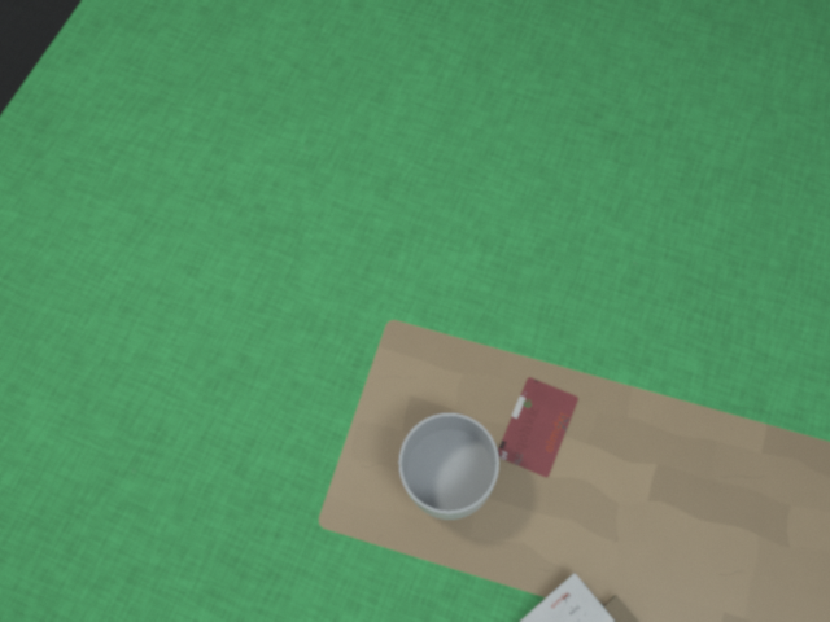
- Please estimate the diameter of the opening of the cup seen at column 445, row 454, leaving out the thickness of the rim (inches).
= 3.3
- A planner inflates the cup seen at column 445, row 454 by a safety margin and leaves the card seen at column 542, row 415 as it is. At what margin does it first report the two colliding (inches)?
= 0.2
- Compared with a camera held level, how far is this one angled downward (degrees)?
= 69
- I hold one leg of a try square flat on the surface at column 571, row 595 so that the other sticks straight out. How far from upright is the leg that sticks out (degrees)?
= 10
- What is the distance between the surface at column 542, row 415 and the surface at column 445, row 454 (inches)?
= 4.0
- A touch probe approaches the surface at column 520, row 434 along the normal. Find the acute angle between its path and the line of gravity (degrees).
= 0
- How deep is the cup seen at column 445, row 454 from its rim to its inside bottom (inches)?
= 2.2
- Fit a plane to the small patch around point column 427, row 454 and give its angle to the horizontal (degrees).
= 0
